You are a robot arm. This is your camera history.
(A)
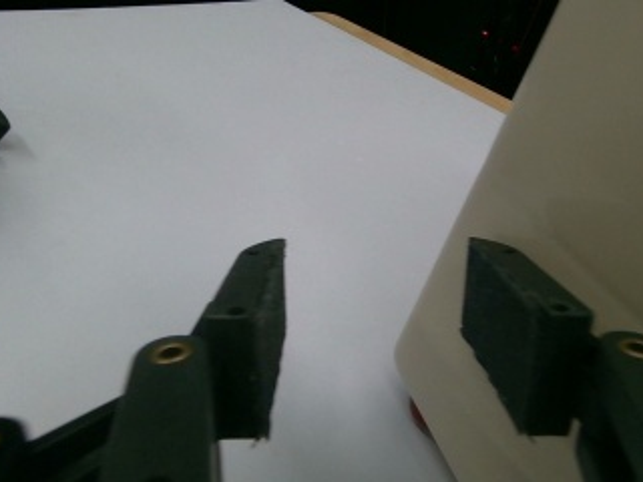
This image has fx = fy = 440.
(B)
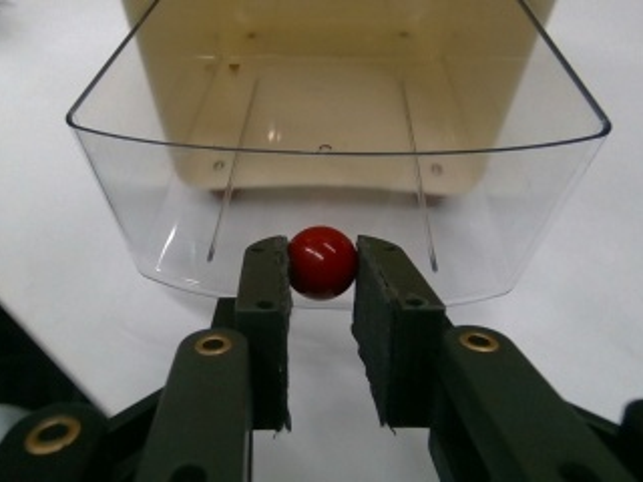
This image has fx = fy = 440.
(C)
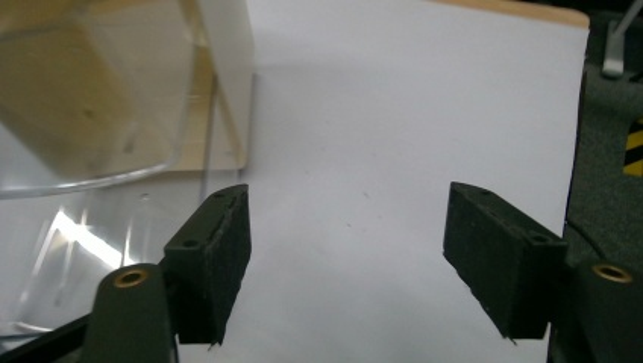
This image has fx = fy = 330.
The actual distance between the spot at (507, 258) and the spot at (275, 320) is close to 5.1 in.
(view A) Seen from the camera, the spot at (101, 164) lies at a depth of 9.7 in.
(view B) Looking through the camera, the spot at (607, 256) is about 7.4 in away.
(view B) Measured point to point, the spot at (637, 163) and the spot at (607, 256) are 2.7 in apart.
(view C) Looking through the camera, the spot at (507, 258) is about 2.8 in away.
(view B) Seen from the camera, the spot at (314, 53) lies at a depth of 11.4 in.
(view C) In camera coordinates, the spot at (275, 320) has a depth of 6.7 in.
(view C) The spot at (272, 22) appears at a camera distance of 14.9 in.
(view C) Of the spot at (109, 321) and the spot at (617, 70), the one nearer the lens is the spot at (109, 321).
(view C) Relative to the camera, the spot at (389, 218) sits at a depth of 8.1 in.
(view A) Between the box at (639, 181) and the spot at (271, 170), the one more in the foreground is the box at (639, 181).
